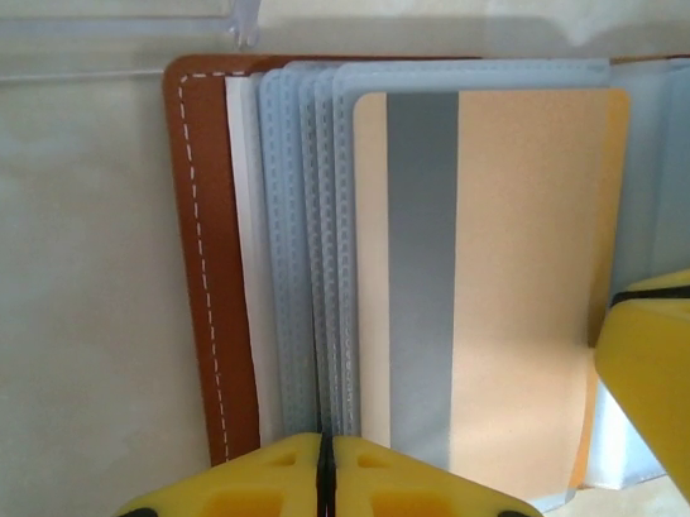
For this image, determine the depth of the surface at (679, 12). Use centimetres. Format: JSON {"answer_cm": 11.8}
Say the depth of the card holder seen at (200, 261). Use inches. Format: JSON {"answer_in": 3.2}
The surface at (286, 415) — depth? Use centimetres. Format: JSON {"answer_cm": 8.8}
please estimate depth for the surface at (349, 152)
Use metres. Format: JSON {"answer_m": 0.078}
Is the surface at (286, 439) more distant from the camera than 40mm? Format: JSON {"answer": true}
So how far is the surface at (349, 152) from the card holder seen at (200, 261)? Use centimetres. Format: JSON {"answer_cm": 3.0}
